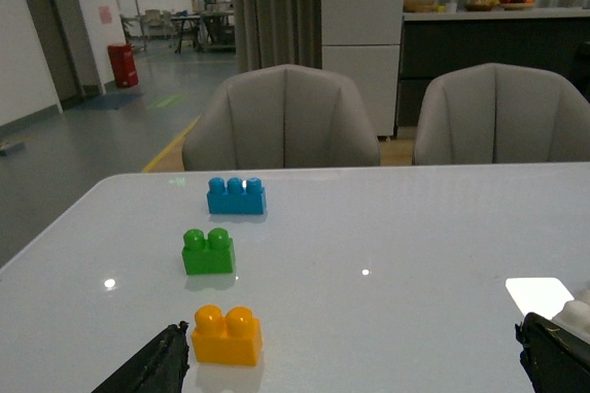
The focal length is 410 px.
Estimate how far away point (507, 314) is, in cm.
46.8
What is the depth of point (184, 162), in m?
1.02
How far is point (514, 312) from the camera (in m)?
0.47
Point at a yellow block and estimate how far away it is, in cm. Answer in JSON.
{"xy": [226, 335], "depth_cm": 39.8}
